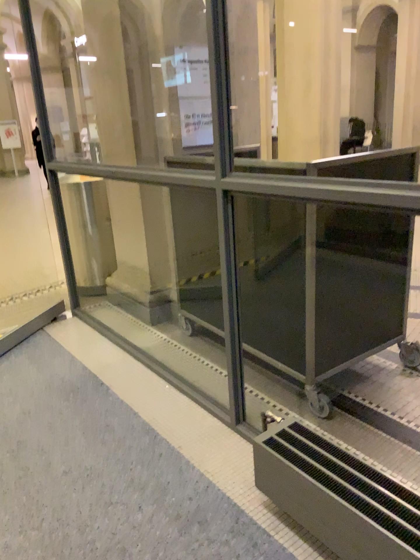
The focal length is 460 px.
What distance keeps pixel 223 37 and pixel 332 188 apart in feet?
2.45

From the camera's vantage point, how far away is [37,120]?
10.6 feet

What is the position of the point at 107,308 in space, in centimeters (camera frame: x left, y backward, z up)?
(81, -369, -28)

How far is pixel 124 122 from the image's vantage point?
3.19m

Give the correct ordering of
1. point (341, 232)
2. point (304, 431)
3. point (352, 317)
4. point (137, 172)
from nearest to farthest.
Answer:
point (304, 431)
point (341, 232)
point (352, 317)
point (137, 172)

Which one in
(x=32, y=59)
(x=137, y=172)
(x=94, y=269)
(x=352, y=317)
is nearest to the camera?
(x=352, y=317)

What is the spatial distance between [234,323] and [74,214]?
2.19 metres

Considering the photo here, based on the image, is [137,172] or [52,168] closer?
[137,172]

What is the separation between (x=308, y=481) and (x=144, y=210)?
2374 millimetres

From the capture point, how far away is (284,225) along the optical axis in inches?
83.6

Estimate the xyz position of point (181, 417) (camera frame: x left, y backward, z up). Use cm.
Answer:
(13, -223, -69)

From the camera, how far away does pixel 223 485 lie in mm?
1801

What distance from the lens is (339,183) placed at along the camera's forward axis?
136 centimetres

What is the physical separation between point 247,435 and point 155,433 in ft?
1.40

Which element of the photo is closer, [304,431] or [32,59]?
[304,431]

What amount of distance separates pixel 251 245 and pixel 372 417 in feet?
3.28

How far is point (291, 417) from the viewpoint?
70.4 inches

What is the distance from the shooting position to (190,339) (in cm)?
305

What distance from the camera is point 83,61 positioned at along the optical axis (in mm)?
3037

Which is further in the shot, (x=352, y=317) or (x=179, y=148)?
(x=179, y=148)

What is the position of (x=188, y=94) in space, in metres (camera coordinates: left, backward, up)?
(0.14, -3.02, 1.17)

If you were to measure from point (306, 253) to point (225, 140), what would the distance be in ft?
2.00

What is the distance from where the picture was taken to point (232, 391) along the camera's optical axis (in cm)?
222
